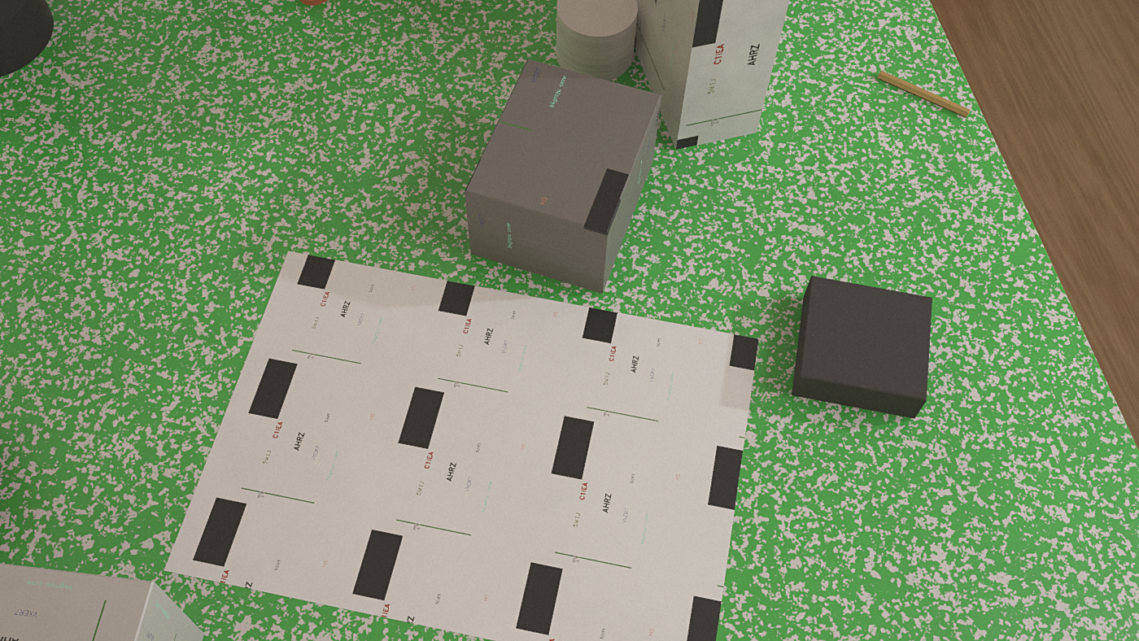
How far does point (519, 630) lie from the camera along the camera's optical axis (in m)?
0.62

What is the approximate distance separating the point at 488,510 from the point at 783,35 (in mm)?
408

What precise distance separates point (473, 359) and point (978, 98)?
1348mm

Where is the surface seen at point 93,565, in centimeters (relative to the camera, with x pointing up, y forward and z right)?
(-13.2, 63.0, -25.7)

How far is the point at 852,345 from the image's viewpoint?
0.68 metres

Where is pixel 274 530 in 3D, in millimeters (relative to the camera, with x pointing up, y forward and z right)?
(-116, 642, -162)

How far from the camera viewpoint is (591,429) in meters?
0.68

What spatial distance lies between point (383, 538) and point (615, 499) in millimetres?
130

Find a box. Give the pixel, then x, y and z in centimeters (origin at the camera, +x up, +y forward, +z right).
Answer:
(863, 347), at (-1.6, 67.7, 17.0)

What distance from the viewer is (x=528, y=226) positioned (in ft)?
2.25

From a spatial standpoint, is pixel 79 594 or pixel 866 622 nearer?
pixel 79 594

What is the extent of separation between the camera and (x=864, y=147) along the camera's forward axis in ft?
2.57

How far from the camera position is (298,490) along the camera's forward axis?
0.65m

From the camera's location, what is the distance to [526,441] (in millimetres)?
671

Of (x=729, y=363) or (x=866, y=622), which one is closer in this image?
(x=866, y=622)

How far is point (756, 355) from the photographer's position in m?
0.70

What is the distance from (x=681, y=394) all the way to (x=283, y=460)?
23.2cm
